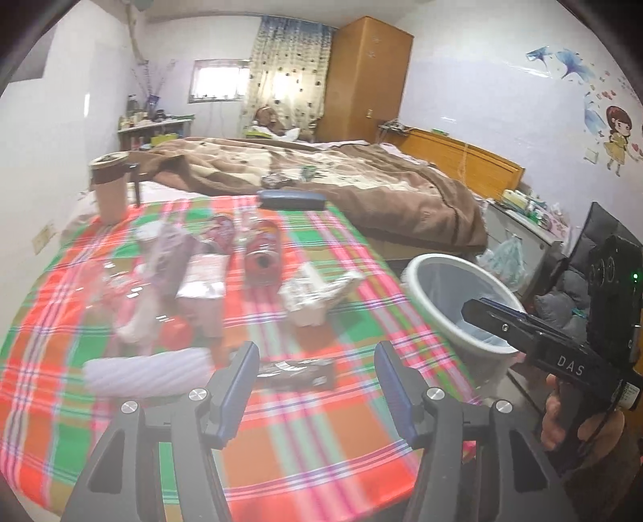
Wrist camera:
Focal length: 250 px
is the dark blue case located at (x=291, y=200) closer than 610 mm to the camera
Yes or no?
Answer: yes
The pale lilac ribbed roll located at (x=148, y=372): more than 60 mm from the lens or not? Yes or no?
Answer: yes
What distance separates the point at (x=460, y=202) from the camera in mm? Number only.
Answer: 1033
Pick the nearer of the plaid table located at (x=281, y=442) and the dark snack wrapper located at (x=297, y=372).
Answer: plaid table
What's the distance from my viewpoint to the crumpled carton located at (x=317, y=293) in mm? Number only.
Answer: 232
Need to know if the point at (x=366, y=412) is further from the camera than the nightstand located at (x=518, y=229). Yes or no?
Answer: no
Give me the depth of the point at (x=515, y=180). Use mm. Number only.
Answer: 1008
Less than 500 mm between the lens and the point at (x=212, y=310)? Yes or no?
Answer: yes
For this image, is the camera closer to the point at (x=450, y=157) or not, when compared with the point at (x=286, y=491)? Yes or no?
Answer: no
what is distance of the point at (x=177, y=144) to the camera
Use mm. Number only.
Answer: 1215
